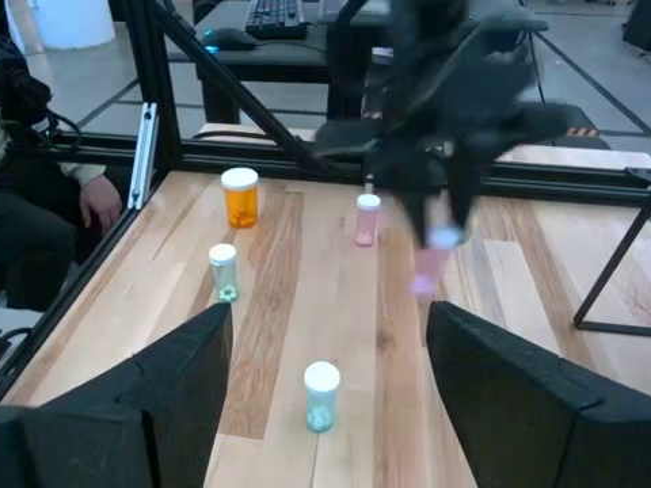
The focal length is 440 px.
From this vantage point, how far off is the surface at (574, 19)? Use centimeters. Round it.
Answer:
The surface at (574, 19) sits about 520 cm away.
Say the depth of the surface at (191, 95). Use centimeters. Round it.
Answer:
Estimated at 298 cm.
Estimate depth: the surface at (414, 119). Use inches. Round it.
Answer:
The depth is 12 in.
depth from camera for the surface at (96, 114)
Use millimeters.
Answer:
Its depth is about 2904 mm.
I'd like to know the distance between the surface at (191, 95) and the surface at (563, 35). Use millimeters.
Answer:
Straight line: 3879 mm.
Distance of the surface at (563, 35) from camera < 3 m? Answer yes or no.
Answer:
No.
